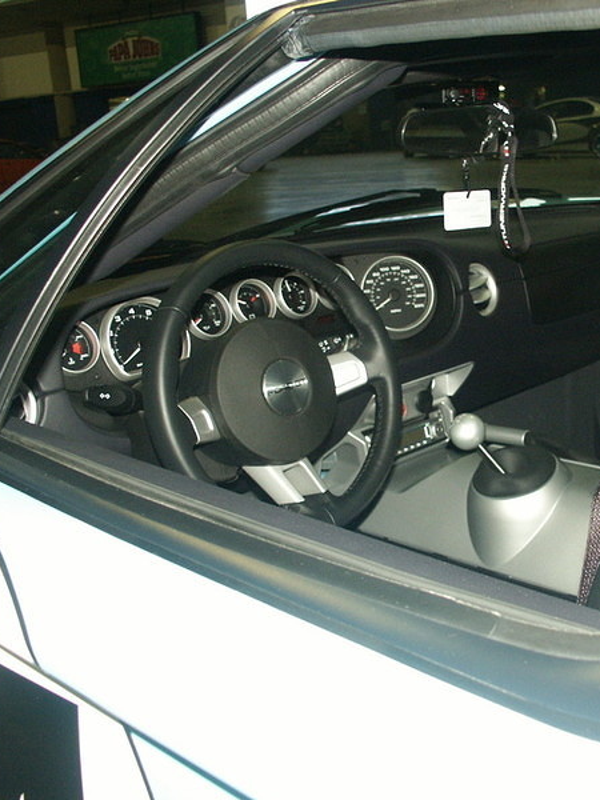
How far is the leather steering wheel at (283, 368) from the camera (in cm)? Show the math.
Opposite edges: (274, 239), (276, 503)
Physical size ≈ 32.0 cm
Size in pixels = sqrt((276 - 274)^2 + (503 - 239)^2) = 264 px
Focal length ≈ 1080 px
Distance = focal length * physical size / size in pixels = 1080 * 32.0 / 264 = 130.9 cm
